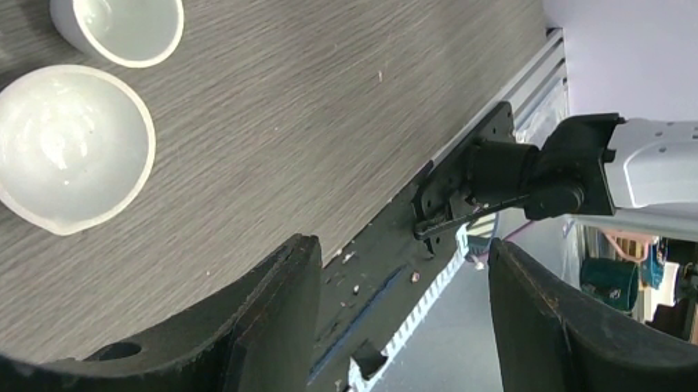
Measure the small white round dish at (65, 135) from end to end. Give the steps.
Real size ≈ 6.3 cm
Endpoints: (7, 206), (127, 85)
Size in the image = √((127 − 7)² + (206 − 85)²) = 170 px
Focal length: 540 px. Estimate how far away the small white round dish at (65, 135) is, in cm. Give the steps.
Depth = focal length × real size / size in the image = 540 × 6.3 / 170 = 20.0 cm
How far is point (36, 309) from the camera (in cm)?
22.7
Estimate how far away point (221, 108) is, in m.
0.29
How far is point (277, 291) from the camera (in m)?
0.10
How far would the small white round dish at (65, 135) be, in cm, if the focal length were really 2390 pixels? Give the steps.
Depth = focal length × real size / size in the image = 2390 × 6.3 / 170 = 88.6 cm
